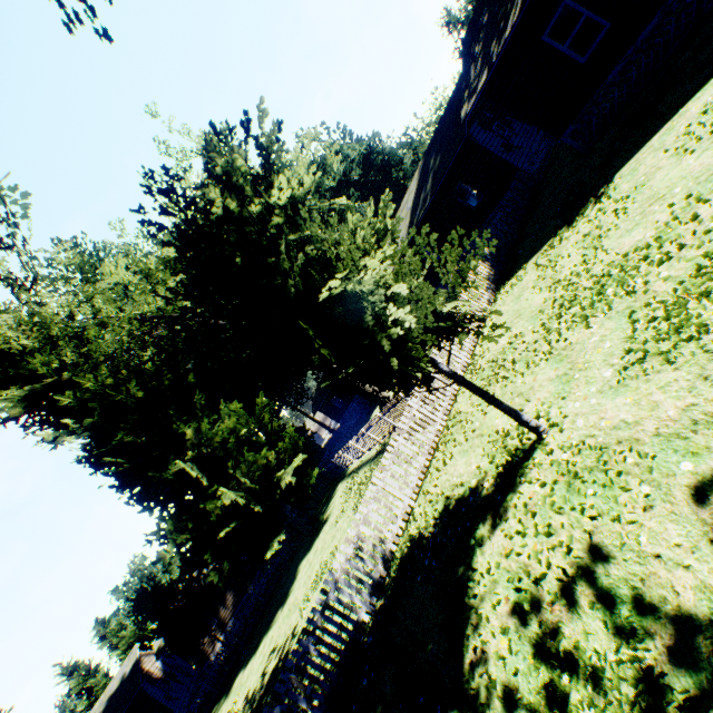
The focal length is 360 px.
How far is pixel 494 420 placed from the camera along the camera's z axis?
7.80 meters

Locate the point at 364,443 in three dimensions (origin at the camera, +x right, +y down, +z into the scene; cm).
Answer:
(45, 471, 1922)

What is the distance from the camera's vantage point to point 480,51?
13.1 meters

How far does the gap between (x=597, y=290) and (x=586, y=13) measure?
10.2 m

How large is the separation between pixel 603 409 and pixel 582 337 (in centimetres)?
198

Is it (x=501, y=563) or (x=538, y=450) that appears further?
(x=538, y=450)

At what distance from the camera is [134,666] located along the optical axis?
87.4 ft

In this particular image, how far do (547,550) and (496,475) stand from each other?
214 cm

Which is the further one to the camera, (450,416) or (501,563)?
(450,416)

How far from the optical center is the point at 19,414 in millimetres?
19438

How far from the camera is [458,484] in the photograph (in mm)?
7676

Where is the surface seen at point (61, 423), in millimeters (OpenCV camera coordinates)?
(-17100, 3911, 20688)

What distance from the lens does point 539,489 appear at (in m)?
5.17

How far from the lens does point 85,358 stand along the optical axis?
2239cm

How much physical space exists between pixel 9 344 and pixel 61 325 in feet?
15.2

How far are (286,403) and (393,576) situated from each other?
3045cm

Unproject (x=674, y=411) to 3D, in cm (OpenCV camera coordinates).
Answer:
(360, 62, 403)

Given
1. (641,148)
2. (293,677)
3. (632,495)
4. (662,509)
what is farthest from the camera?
(641,148)

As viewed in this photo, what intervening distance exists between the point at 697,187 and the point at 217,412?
23.9 m

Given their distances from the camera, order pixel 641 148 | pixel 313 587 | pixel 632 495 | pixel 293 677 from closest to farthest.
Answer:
pixel 632 495 → pixel 293 677 → pixel 641 148 → pixel 313 587

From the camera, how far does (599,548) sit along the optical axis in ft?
13.1

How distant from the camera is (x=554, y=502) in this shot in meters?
4.74

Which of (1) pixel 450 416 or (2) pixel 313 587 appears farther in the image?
(2) pixel 313 587
